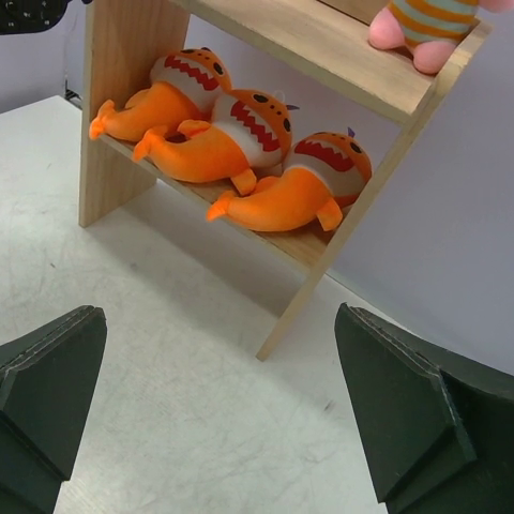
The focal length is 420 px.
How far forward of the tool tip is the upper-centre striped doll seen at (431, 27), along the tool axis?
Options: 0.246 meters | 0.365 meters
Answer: 0.365 meters
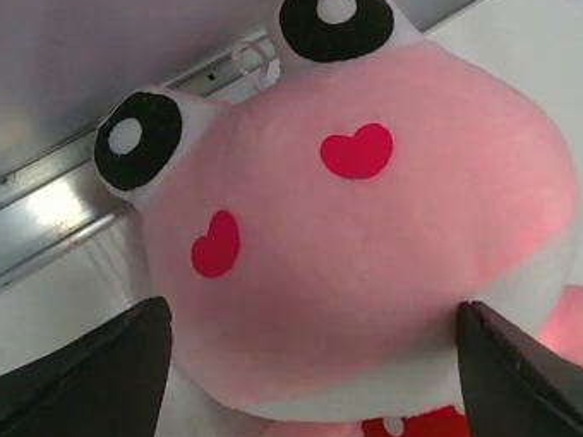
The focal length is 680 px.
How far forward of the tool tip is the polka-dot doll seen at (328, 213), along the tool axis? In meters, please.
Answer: 0.015 meters
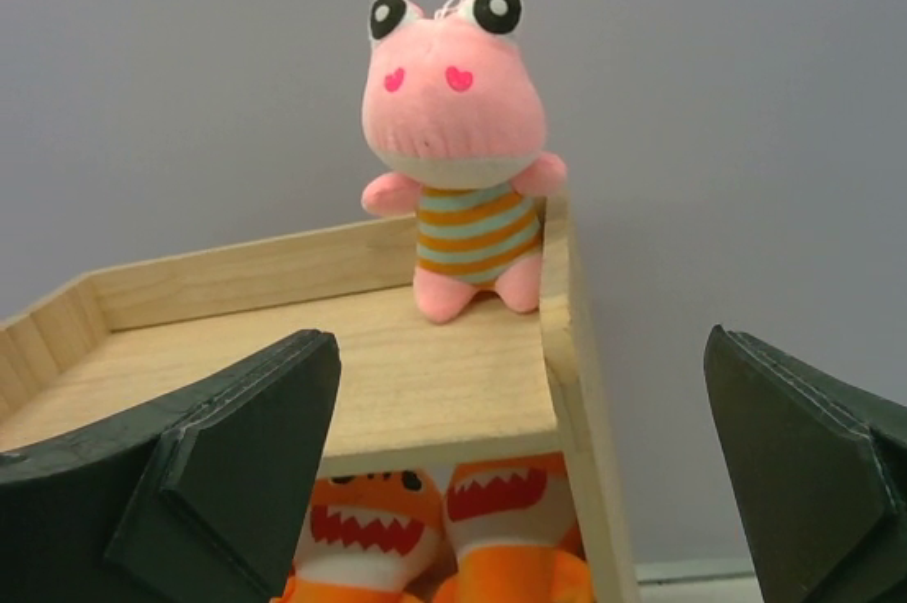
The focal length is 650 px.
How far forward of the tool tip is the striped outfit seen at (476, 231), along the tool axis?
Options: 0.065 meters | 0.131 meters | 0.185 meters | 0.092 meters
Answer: 0.185 meters
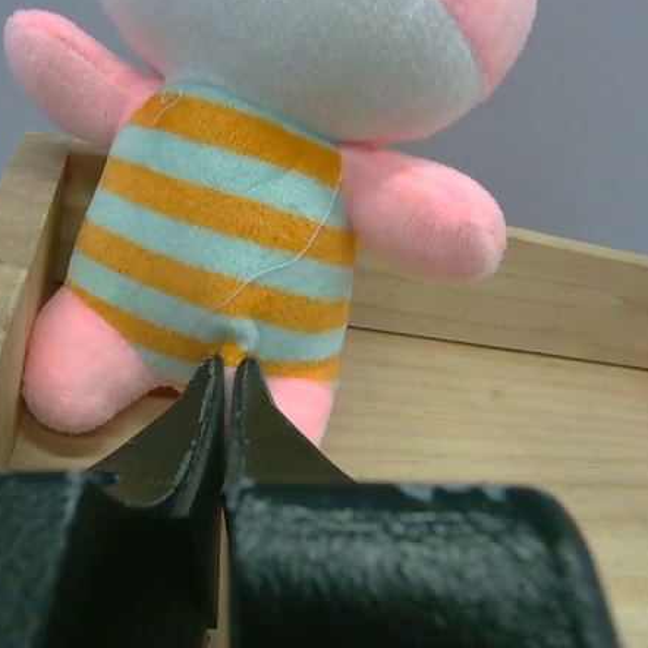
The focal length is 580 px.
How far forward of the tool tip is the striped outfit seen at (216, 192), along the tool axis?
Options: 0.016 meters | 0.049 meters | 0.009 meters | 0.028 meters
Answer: 0.028 meters
